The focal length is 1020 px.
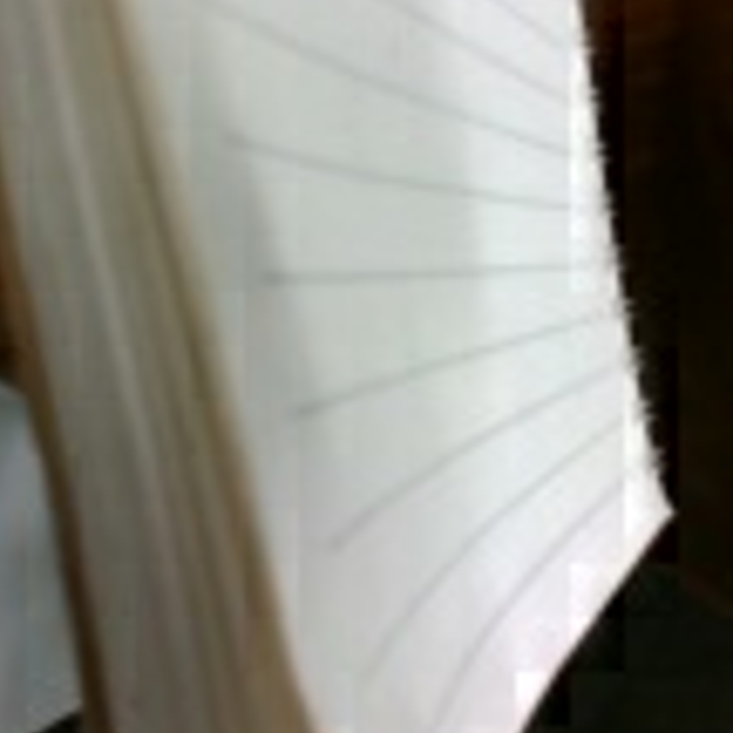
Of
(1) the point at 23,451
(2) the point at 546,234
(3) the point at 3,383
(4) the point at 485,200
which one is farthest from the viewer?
(1) the point at 23,451

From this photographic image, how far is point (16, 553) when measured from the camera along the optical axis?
377mm

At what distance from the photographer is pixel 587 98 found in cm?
16.3

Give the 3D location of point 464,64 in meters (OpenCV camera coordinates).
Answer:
(0.011, -0.033, 0.113)

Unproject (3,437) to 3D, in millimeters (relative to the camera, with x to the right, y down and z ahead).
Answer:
(-116, 23, 337)

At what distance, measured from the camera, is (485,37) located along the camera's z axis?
0.12 metres

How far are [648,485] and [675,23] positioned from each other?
16.3 centimetres

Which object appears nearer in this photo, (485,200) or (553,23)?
(485,200)

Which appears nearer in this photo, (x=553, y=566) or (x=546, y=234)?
(x=553, y=566)

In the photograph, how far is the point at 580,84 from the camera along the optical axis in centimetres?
16.0

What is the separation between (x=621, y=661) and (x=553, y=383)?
20.33 inches

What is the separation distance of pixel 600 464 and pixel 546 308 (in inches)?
1.01

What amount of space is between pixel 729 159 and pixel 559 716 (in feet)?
1.47

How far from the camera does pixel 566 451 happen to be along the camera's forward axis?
0.420 feet

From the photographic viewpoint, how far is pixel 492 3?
12.5cm

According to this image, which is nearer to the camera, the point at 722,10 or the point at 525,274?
the point at 525,274

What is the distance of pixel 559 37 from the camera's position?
152 millimetres

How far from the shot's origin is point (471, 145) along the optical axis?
0.368 feet

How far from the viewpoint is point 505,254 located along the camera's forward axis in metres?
0.12

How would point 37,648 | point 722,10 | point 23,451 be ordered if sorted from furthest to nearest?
1. point 37,648
2. point 23,451
3. point 722,10

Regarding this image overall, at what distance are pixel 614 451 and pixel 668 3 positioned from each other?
0.573ft

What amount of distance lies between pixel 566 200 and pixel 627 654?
0.51 meters

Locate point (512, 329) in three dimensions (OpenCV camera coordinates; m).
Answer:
(0.017, -0.004, 0.117)
